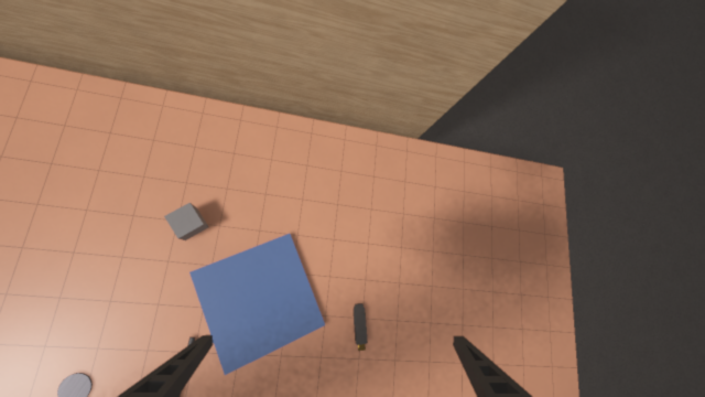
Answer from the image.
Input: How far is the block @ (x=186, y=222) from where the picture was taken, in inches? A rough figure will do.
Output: 12 in.
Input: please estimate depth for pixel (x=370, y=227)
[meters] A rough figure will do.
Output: 0.37 m.
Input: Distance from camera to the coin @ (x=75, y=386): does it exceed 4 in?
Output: Yes.
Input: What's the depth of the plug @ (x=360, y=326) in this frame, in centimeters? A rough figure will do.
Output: 34 cm.
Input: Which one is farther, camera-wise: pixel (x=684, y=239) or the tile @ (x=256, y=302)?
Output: Pixel (x=684, y=239).
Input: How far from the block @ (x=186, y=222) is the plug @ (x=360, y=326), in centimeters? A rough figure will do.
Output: 21 cm.
